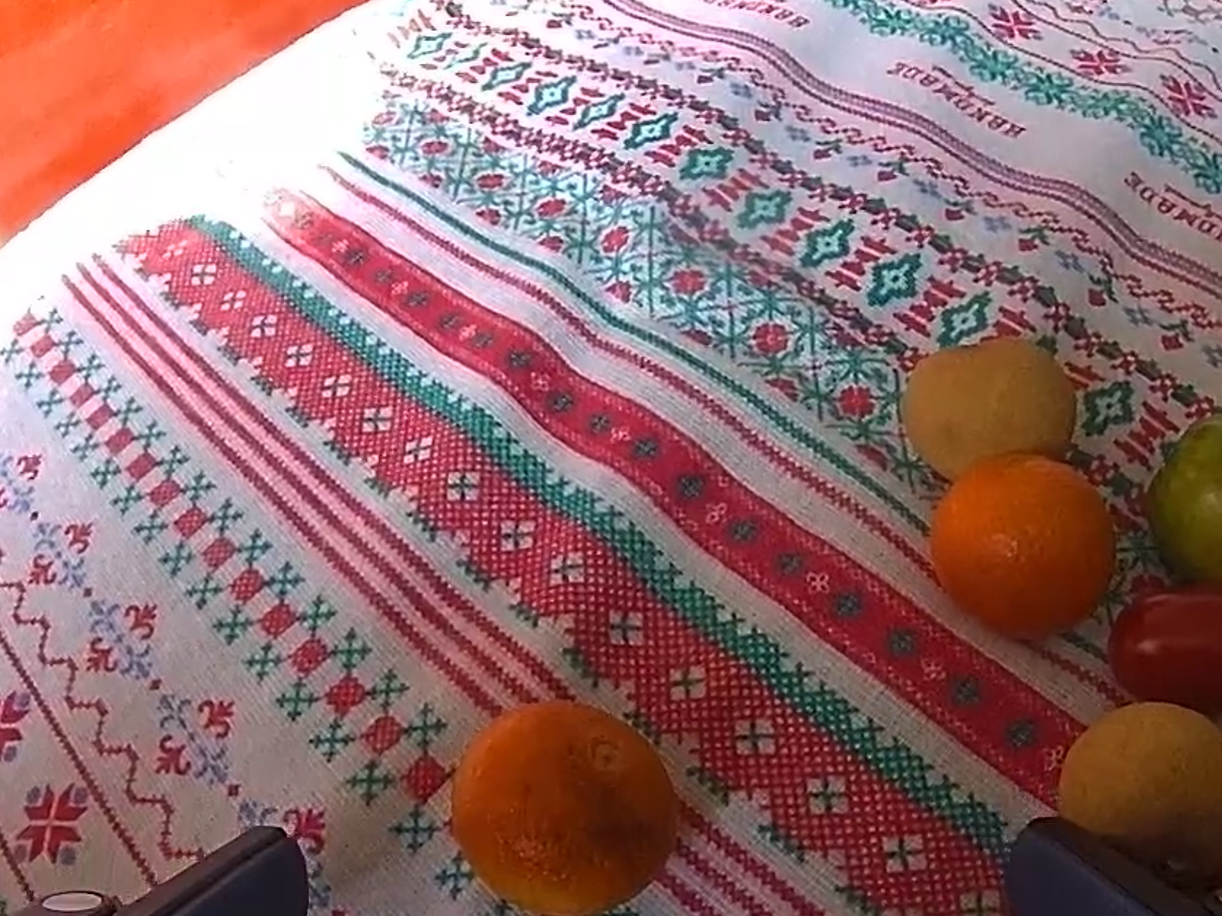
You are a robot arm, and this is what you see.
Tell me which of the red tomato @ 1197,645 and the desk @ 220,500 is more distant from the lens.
The desk.

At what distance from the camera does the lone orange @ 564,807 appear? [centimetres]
Roughly 13.7 centimetres.

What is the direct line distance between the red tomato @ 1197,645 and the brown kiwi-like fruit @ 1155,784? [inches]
Roughly 1.1 inches.

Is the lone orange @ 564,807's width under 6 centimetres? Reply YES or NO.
YES.

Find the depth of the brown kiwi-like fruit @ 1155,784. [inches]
Roughly 5.4 inches.

